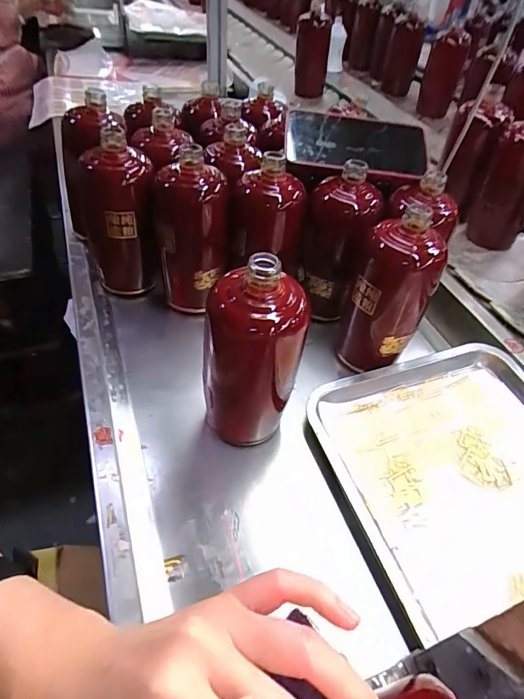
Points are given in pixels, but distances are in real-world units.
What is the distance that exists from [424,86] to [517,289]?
2.469ft

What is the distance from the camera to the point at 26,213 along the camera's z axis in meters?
0.99

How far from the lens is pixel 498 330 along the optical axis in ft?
1.74

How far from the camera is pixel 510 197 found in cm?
64.9

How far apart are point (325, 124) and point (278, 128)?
12.3cm

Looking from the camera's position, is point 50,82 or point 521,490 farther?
point 50,82

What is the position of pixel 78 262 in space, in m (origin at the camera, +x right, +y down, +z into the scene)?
(-0.250, -0.118, 0.599)

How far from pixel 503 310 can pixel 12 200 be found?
3.481ft

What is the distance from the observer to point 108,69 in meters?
1.26

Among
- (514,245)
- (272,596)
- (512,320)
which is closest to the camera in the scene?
(272,596)

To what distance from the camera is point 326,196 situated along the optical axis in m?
0.49

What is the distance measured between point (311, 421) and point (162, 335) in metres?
0.21

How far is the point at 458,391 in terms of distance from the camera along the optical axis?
0.49 m

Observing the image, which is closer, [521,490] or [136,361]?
[521,490]

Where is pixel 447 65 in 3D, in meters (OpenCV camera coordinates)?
(0.439, -0.670, 1.031)

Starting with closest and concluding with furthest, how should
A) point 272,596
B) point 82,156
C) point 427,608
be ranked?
point 272,596 → point 427,608 → point 82,156

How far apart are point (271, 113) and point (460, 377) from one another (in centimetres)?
49.0

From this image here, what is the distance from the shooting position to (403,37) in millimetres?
1177

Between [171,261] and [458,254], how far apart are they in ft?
1.41

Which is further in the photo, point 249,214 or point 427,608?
point 249,214

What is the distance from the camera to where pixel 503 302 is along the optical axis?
59.4 centimetres

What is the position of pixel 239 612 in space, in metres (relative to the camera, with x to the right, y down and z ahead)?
(-0.010, 0.122, 0.204)

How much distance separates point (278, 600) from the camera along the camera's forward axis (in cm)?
21.2
